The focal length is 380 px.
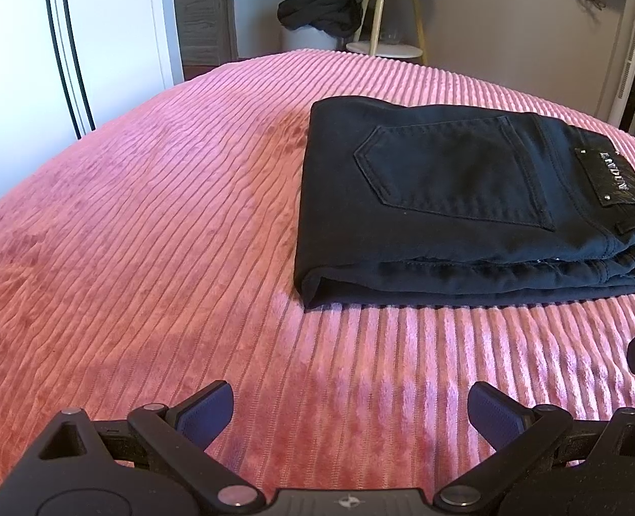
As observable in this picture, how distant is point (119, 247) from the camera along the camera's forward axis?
0.241m

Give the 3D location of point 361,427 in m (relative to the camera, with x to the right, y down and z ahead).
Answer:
(0.018, 0.072, 0.147)

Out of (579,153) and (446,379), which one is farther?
(579,153)

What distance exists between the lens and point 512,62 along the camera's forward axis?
1605 millimetres

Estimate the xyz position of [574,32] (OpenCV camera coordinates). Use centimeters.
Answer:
(124.3, -119.8, 131.0)

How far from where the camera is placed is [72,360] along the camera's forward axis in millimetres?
170

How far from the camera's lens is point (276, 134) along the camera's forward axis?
370 millimetres

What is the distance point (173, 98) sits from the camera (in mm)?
486

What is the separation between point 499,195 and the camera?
22.5cm

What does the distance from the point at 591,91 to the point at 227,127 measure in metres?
1.980

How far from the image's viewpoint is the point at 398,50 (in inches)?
68.46

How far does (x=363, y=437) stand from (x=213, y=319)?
98 mm

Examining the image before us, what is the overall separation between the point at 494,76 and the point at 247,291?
206.1 cm

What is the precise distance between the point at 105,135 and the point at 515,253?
45.9 centimetres

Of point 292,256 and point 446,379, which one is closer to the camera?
point 446,379

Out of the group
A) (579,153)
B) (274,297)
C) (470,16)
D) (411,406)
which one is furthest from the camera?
(470,16)

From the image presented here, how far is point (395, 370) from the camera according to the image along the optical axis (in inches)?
6.67

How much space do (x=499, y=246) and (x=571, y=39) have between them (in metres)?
1.983

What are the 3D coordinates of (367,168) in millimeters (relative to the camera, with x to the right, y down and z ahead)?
(33, -61, 249)

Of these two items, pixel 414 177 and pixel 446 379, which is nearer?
pixel 446 379

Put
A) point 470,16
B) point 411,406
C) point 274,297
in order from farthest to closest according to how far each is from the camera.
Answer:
point 470,16, point 274,297, point 411,406

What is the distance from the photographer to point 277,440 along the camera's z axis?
0.469 ft

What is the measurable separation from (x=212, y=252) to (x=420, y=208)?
132 mm
